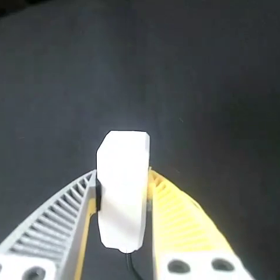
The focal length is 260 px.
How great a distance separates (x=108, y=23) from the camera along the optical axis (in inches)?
11.28

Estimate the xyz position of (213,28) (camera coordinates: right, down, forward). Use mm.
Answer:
(69, -105, 255)

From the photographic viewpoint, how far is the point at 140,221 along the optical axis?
0.418ft

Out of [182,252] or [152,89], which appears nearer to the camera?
[182,252]

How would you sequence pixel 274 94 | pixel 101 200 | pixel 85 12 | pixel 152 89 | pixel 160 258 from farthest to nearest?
1. pixel 85 12
2. pixel 152 89
3. pixel 274 94
4. pixel 101 200
5. pixel 160 258

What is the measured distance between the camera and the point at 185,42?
0.854ft

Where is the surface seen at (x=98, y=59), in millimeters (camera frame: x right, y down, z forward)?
(-44, -87, 284)

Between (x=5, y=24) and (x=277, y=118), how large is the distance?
33.1 cm

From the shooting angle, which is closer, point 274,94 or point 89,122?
point 274,94

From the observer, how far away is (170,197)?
0.365 feet

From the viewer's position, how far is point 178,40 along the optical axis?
0.263 m

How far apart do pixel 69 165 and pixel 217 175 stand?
147 millimetres

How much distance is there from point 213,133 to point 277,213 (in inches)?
3.18

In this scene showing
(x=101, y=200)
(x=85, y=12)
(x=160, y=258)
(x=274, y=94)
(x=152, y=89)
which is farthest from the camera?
(x=85, y=12)

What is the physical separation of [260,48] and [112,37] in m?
0.145

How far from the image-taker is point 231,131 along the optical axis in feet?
0.782

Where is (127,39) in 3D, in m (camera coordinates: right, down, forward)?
(-0.014, -0.106, 0.278)

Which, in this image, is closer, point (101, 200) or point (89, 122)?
point (101, 200)

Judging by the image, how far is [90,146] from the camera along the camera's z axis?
0.274 meters

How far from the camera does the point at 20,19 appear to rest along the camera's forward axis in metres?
0.324

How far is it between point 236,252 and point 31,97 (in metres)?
0.261

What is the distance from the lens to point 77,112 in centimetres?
28.2
